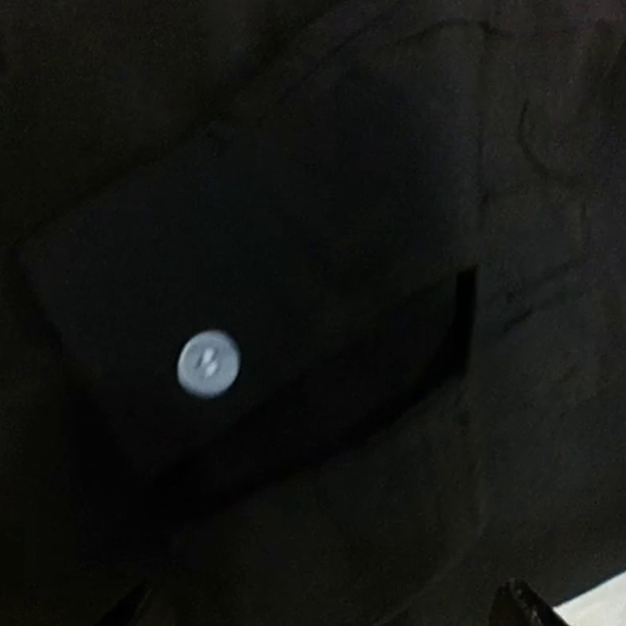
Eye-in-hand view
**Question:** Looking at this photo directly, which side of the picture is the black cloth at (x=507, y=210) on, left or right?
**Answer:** right

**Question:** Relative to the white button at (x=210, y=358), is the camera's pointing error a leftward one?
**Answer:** no

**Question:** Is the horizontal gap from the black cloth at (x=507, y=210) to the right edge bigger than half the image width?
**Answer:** no

